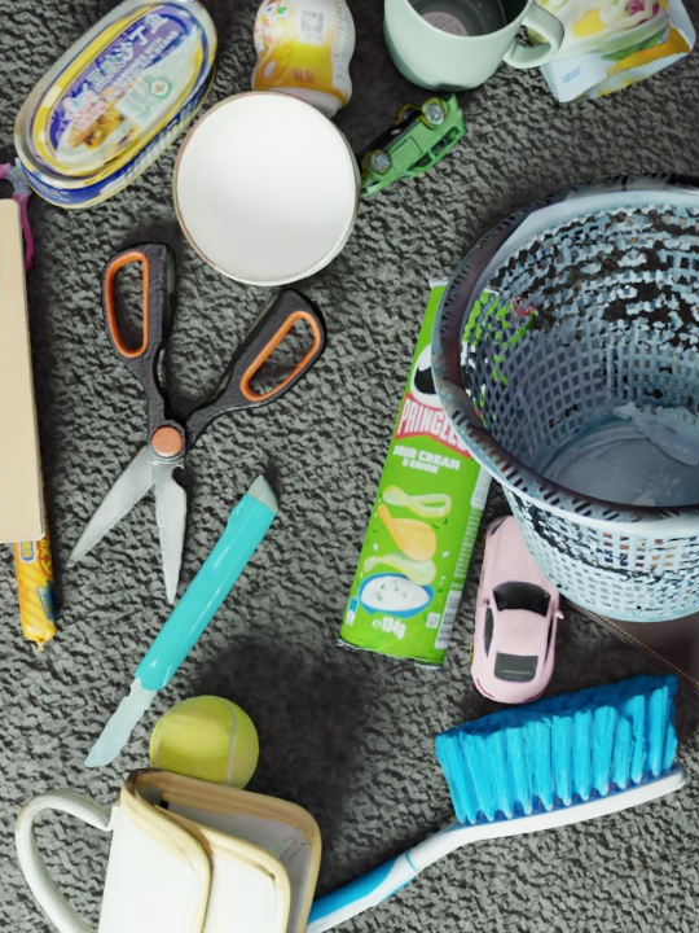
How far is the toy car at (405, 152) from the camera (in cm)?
75.6
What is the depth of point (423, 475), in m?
0.706
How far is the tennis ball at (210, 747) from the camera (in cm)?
72.4
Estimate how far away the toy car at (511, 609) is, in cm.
76.5
